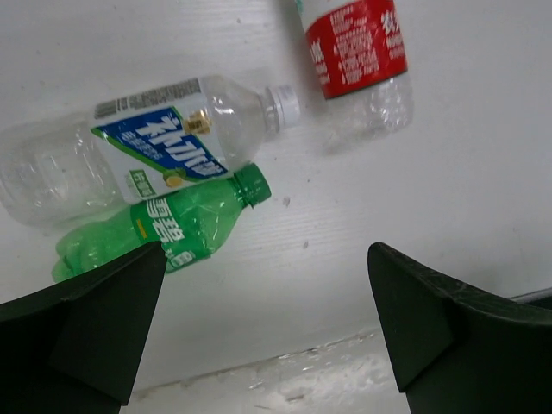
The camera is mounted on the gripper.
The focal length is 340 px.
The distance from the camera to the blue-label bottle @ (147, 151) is 20.5 centimetres.
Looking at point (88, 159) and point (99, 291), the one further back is point (88, 159).
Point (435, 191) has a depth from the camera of 32.6 centimetres.
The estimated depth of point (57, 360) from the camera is 7.9 centimetres.
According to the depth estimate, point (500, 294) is 38.0 centimetres from the camera.
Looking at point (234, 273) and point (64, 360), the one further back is point (234, 273).
